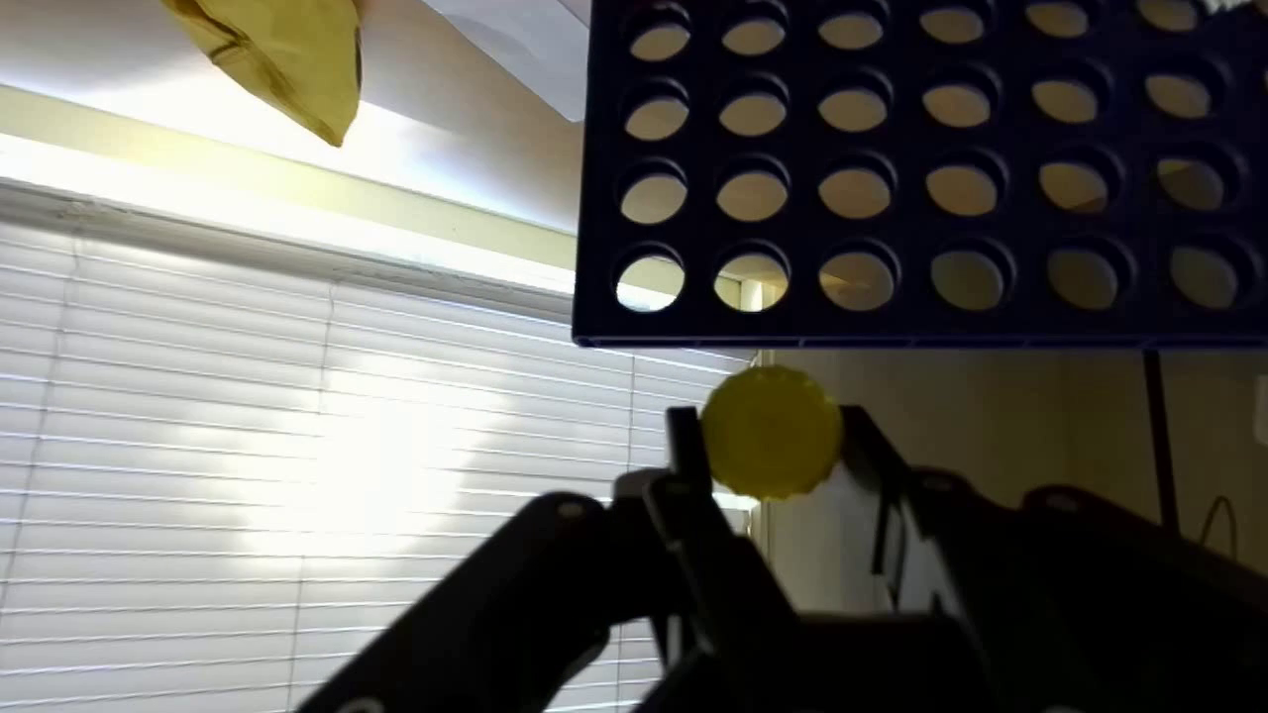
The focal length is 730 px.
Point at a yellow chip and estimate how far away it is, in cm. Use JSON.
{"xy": [772, 433], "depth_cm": 15.8}
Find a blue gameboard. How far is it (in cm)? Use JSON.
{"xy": [905, 148], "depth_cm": 24.0}
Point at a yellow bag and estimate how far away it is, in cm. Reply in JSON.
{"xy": [296, 54], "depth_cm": 39.8}
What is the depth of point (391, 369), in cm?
68.1
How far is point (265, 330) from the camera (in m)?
0.63
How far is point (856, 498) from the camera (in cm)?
14.8
